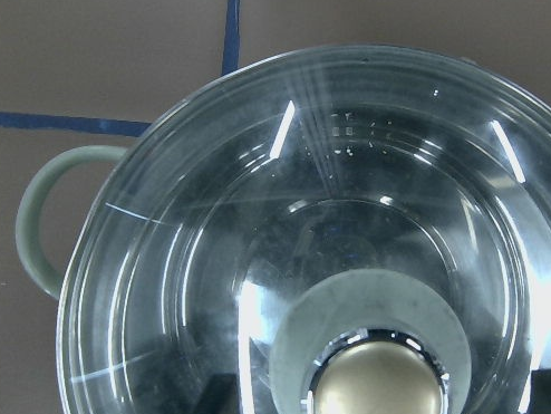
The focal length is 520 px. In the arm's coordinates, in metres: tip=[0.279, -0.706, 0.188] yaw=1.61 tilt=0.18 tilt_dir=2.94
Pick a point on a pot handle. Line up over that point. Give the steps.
Pot handle: at (34, 260)
Going straight down, the gripper lands at: (380, 385)
Error right in the picture ~ -0.139 m
Error up in the picture ~ 0.038 m
Picture right, in the arm's axes = (cos(yaw), sin(yaw)) = (cos(1.61), sin(1.61)) = (-0.039, 0.999)
Picture up, in the arm's axes = (-sin(yaw), cos(yaw)) = (-0.999, -0.039)
Move = error right * picture right + error up * picture up = -0.139 * (-0.039, 0.999) + 0.038 * (-0.999, -0.039) = (-0.033, -0.140) m
New position = tip + move = (0.279, -0.706) + (-0.033, -0.140) = (0.246, -0.846) m
Length of the move = sqrt((-0.033)**2 + (-0.140)**2) = 0.144 m
Already lined up (within 0.02 m)? 0.144 >= 0.02, so no
